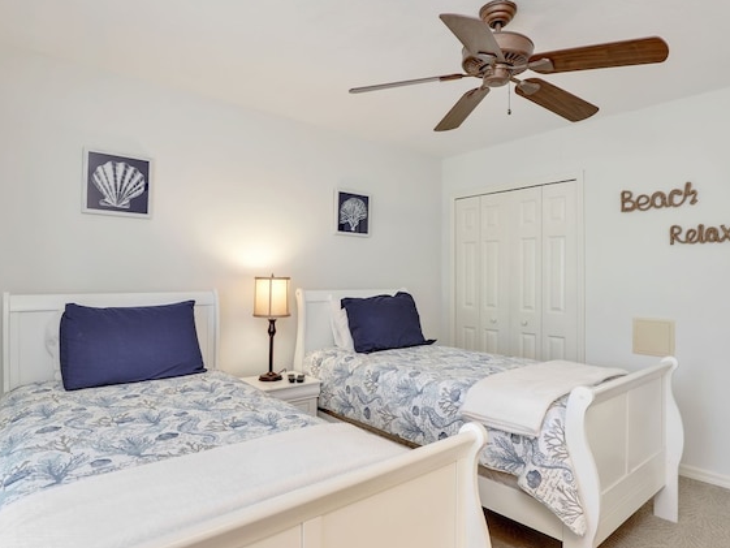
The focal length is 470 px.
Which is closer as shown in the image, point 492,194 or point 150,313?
point 150,313

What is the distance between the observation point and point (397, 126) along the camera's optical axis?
3556mm

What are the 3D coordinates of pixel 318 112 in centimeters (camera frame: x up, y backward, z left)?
(114, -327, 33)

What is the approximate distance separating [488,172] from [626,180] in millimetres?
1152

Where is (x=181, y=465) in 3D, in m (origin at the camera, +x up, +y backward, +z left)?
(-0.50, -1.24, 0.48)

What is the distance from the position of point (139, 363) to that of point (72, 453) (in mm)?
931

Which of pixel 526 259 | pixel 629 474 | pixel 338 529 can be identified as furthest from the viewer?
pixel 526 259

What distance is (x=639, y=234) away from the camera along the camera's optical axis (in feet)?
10.4

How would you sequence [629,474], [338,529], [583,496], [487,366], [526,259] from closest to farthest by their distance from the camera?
[338,529]
[583,496]
[629,474]
[487,366]
[526,259]

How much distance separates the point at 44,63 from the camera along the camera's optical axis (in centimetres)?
245

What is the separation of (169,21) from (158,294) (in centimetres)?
144

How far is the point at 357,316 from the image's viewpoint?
3268 mm

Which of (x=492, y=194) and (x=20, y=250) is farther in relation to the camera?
(x=492, y=194)

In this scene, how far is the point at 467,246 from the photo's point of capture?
4.29 metres

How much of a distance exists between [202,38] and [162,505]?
6.85ft

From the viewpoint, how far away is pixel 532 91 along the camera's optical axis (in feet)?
6.45

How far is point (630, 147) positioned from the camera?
322cm

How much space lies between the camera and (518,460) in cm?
195

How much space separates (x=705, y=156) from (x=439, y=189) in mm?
2131

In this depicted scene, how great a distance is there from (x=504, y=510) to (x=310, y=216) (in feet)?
7.61

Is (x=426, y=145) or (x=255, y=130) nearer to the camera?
(x=255, y=130)

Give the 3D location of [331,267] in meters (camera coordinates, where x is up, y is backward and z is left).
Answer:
(0.05, -3.67, 0.26)

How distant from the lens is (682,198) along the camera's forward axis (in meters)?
2.98
